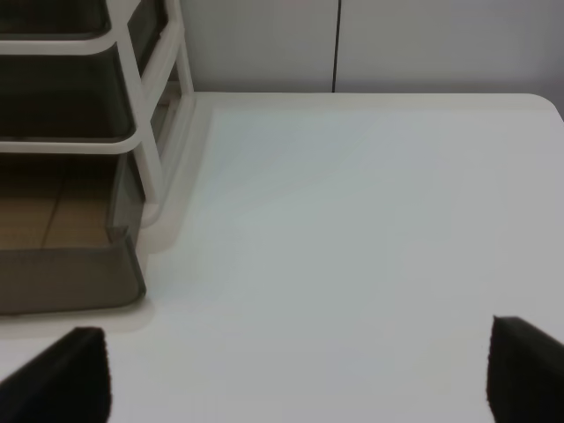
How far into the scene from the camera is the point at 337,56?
66.0cm

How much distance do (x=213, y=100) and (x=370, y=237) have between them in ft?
0.913

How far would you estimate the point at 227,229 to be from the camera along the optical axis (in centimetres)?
49.5

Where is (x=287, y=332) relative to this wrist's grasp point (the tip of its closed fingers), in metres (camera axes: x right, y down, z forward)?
(0.001, 0.063, 0.297)

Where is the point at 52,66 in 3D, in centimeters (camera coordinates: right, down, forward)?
(-16.4, -10.4, 38.5)

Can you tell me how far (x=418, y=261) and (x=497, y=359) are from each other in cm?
36.2

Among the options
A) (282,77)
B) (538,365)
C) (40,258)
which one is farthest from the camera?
(282,77)

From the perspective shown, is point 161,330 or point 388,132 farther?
point 388,132

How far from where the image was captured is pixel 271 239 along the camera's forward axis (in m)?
0.487

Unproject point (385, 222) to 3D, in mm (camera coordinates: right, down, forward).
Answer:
(95, 9, 502)

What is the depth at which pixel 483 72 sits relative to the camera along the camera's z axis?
2.200ft

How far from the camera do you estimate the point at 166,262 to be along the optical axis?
1.530 ft

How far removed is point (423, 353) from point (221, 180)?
25.8 cm

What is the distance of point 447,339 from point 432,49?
38.2cm

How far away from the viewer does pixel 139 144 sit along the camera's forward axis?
450 millimetres

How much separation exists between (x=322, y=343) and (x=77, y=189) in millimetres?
259

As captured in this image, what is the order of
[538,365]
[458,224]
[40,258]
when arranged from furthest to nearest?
[458,224] > [40,258] > [538,365]

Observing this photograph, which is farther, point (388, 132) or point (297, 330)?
point (388, 132)

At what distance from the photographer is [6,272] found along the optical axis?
375 mm

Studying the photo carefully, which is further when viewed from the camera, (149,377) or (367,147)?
(367,147)

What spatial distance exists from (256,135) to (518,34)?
1.085 ft

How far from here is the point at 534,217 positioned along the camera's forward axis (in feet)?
1.672

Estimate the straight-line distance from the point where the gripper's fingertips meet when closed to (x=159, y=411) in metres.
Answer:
0.288

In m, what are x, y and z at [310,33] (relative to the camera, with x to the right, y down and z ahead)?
(0.032, -0.212, 0.641)

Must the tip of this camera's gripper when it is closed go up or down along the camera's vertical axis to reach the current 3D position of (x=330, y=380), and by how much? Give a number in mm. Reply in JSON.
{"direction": "down", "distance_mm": 91}

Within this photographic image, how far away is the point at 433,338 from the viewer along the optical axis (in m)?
0.412

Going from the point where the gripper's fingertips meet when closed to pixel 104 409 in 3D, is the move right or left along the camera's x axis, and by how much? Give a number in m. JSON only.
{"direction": "left", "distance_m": 0.041}
